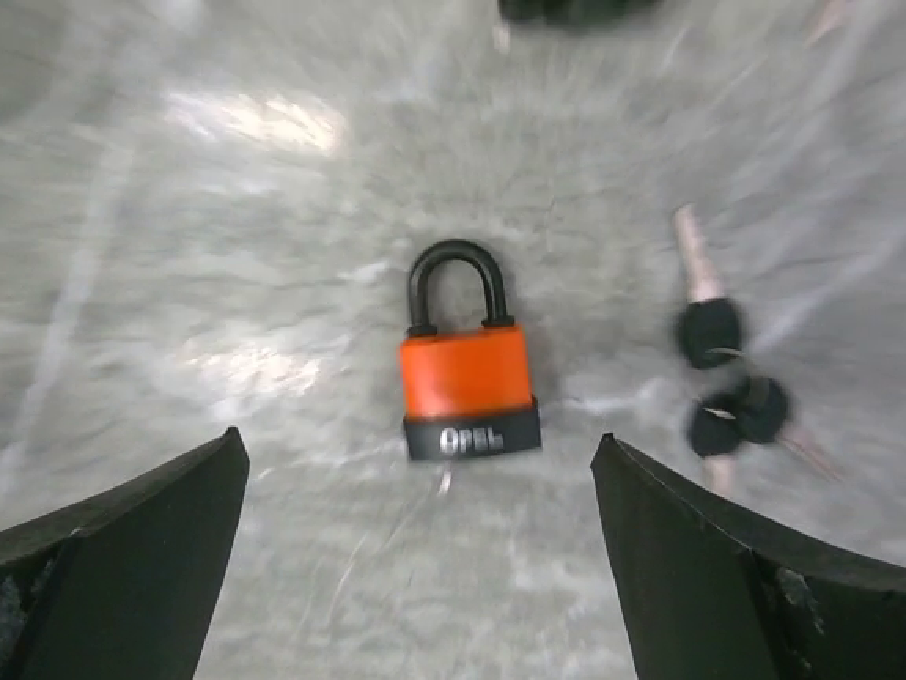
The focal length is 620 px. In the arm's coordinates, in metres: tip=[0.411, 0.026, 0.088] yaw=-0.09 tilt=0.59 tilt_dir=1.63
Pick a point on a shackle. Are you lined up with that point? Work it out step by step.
Shackle: pixel (450, 251)
Where the gripper would land: (441, 382)
Error right in the image ≈ 0.001 m
Error up in the image ≈ 0.041 m
Image right, in the arm's axes = (cos(yaw), sin(yaw)) = (cos(-0.09), sin(-0.09)) = (0.996, -0.090)
Image up, in the arm's axes = (-sin(yaw), cos(yaw)) = (0.090, 0.996)
Move = error right × image right + error up × image up = 0.001 × (0.996, -0.090) + 0.041 × (0.090, 0.996) = (0.005, 0.041) m
Target = tip + move = (0.411, 0.026) + (0.005, 0.041) = (0.416, 0.067) m
Length of the move = √(0.005² + 0.041²) = 0.041 m
Lined up (within 0.02 m)? 0.041 ≥ 0.02, so no
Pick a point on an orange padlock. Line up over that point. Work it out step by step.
Orange padlock: pixel (467, 389)
Where the gripper would land: (441, 382)
Error right in the image ≈ 0.008 m
Error up in the image ≈ -0.002 m
Image right, in the arm's axes = (cos(yaw), sin(yaw)) = (cos(-0.09), sin(-0.09)) = (0.996, -0.090)
Image up, in the arm's axes = (-sin(yaw), cos(yaw)) = (0.090, 0.996)
Move = error right × image right + error up × image up = 0.008 × (0.996, -0.090) + (-0.002) × (0.090, 0.996) = (0.008, -0.003) m
Target = tip + move = (0.411, 0.026) + (0.008, -0.003) = (0.419, 0.023) m
Length of the move = √(0.008² + (-0.003)²) = 0.009 m
Lined up to begin with (within 0.02 m)? 0.009 < 0.02, so yes
